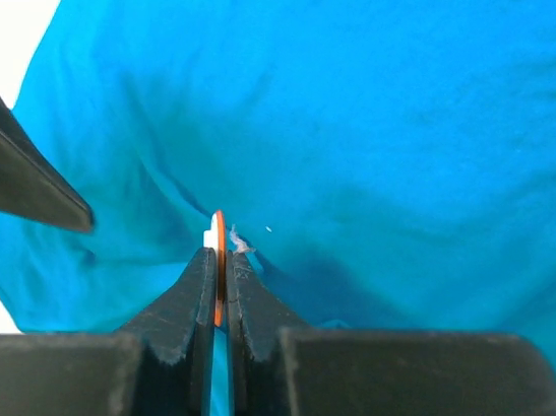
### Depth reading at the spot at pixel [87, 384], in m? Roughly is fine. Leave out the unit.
0.03

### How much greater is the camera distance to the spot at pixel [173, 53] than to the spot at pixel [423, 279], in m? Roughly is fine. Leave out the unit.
0.09

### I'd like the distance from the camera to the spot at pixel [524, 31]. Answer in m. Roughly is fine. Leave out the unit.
0.18

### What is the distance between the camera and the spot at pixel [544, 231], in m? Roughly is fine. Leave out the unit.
0.17

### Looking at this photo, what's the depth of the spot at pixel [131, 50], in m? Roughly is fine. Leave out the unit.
0.30

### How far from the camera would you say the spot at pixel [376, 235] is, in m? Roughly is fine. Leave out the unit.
0.20

